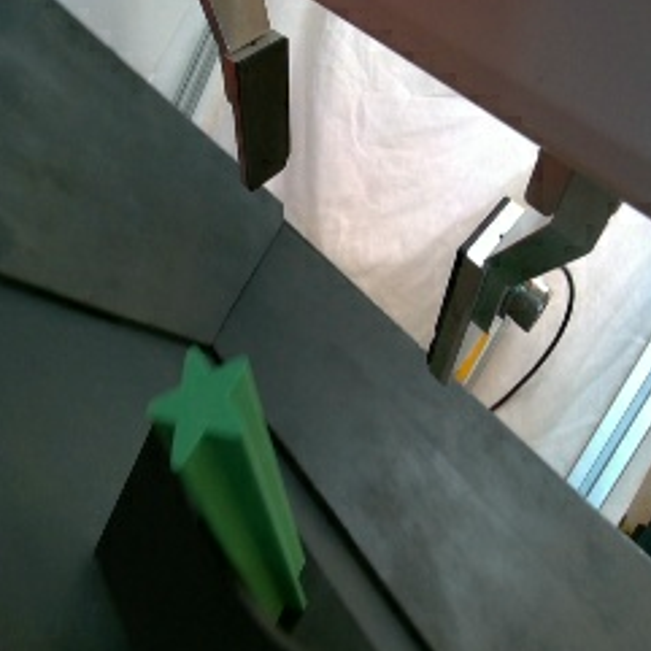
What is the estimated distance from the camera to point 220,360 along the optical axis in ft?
1.637

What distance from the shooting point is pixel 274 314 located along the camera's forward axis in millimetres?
537

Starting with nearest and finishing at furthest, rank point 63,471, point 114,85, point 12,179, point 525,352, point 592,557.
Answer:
point 63,471, point 12,179, point 592,557, point 114,85, point 525,352

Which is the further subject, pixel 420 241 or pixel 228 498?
pixel 420 241

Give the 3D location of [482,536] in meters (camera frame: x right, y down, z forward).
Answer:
(0.143, 0.145, 0.385)

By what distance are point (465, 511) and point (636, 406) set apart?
0.751 ft

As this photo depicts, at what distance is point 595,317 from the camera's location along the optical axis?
1.704 feet

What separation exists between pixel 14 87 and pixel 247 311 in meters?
0.284

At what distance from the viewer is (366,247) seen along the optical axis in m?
0.675

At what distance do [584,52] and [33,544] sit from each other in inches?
9.41

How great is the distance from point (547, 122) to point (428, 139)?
0.646 metres

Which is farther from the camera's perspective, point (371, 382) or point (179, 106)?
point (179, 106)

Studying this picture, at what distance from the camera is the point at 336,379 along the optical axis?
482mm

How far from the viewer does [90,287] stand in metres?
0.378

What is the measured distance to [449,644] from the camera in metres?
0.335

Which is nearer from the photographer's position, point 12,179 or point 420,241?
point 12,179

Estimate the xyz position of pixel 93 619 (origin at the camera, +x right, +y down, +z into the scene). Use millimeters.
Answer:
(-103, 98, 183)

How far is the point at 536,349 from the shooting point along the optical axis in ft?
1.805

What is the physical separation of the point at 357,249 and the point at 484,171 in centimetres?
20.6

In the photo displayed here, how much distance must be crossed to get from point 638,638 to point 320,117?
0.690 metres

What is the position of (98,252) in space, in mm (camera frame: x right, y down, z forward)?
(-211, -51, 388)

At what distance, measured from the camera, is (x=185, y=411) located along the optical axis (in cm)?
13.6

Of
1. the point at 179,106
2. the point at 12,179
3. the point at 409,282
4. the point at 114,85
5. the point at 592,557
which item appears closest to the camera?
the point at 12,179
